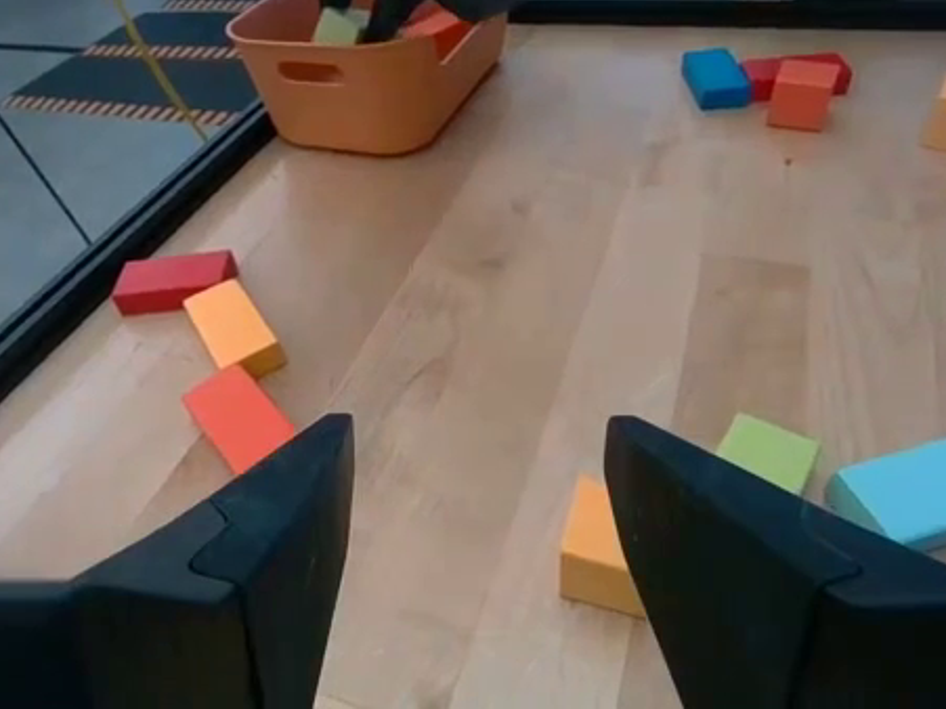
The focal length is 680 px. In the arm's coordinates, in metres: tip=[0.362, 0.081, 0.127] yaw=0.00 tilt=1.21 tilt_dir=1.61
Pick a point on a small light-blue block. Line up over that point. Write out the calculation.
Small light-blue block: at (944, 491)
Going straight down, the gripper lands: below the picture
Error right in the picture ≈ 0.147 m
Error up in the picture ≈ 0.061 m
Picture right, in the arm's axes = (cos(yaw), sin(yaw)) = (cos(0.00), sin(0.00)) = (1.000, 0.000)
Picture up, in the arm's axes = (-sin(yaw), cos(yaw)) = (0.000, 1.000)
Move = error right × picture right + error up × picture up = 0.147 × (1.000, 0.000) + 0.061 × (0.000, 1.000) = (0.147, 0.061) m
Goal = tip + move = (0.362, 0.081) + (0.147, 0.061) = (0.509, 0.142) m
Length of the move = √(0.147² + 0.061²) = 0.159 m
Lined up before moving (within 0.02 m)? 0.159 ≥ 0.02, so no
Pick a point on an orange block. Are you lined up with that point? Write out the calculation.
Orange block: at (231, 328)
Going straight down, the gripper lands: below the picture
Error right in the picture ≈ -0.111 m
Error up in the picture ≈ 0.176 m
Picture right, in the arm's axes = (cos(yaw), sin(yaw)) = (cos(0.00), sin(0.00)) = (1.000, 0.000)
Picture up, in the arm's axes = (-sin(yaw), cos(yaw)) = (0.000, 1.000)
Move = error right × picture right + error up × picture up = -0.111 × (1.000, 0.000) + 0.176 × (0.000, 1.000) = (-0.111, 0.176) m
Goal = tip + move = (0.362, 0.081) + (-0.111, 0.176) = (0.251, 0.257) m
Length of the move = √((-0.111)² + 0.176²) = 0.208 m
Lined up (within 0.02 m)? 0.208 ≥ 0.02, so no
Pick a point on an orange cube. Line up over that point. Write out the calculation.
Orange cube: at (804, 82)
Going straight down, the gripper lands: below the picture
Error right in the picture ≈ 0.204 m
Error up in the picture ≈ 0.317 m
Picture right, in the arm's axes = (cos(yaw), sin(yaw)) = (cos(0.00), sin(0.00)) = (1.000, 0.000)
Picture up, in the arm's axes = (-sin(yaw), cos(yaw)) = (0.000, 1.000)
Move = error right × picture right + error up × picture up = 0.204 × (1.000, 0.000) + 0.317 × (0.000, 1.000) = (0.204, 0.317) m
Goal = tip + move = (0.362, 0.081) + (0.204, 0.317) = (0.566, 0.398) m
Length of the move = √(0.204² + 0.317²) = 0.377 m
Lined up before moving (within 0.02 m)? 0.377 ≥ 0.02, so no
